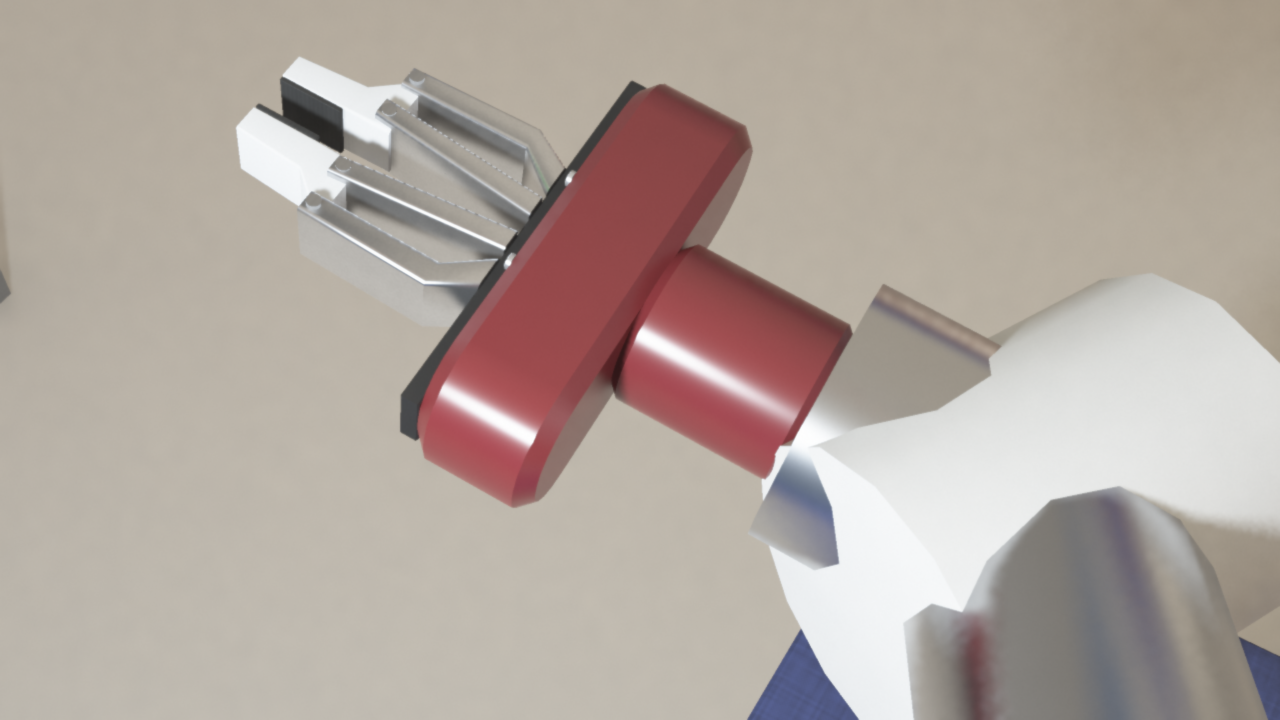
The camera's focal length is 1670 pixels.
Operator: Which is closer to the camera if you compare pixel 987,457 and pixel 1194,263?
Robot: Pixel 987,457
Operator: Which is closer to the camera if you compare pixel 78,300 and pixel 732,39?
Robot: Pixel 78,300
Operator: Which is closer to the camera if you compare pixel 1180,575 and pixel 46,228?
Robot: Pixel 1180,575
